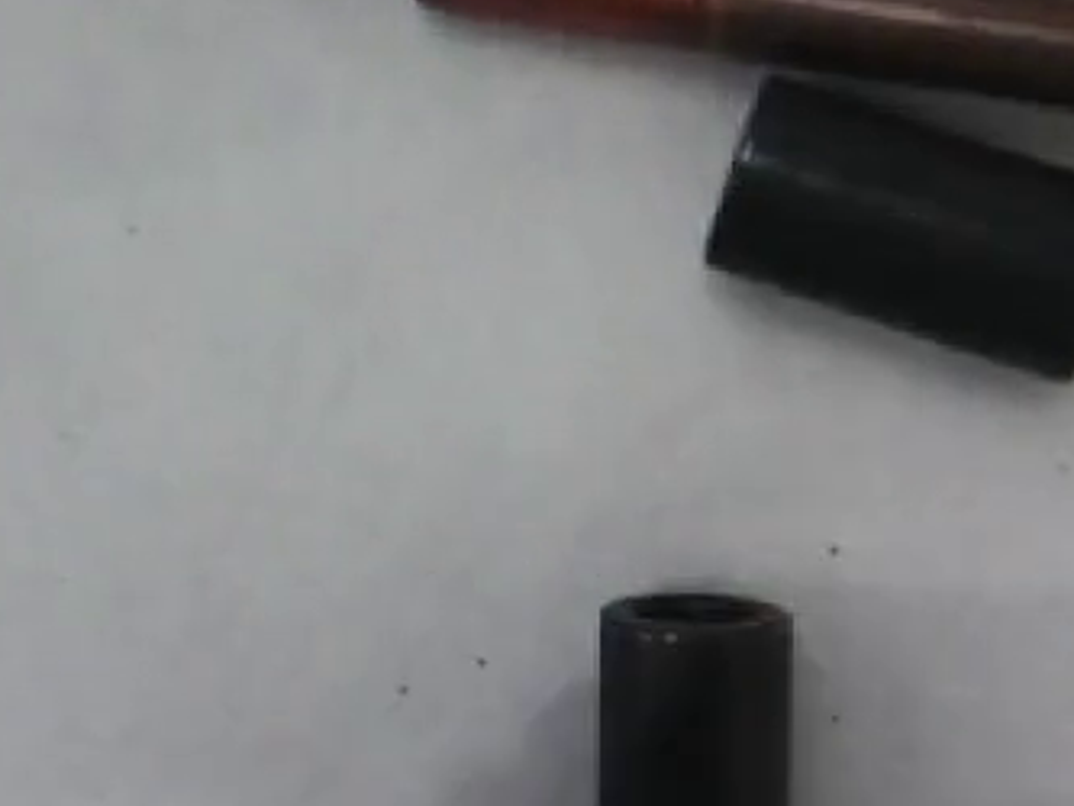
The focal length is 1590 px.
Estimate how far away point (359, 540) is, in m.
0.158
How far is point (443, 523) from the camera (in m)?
0.156
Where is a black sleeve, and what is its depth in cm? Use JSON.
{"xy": [924, 227], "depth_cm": 13.4}
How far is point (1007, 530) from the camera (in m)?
0.149
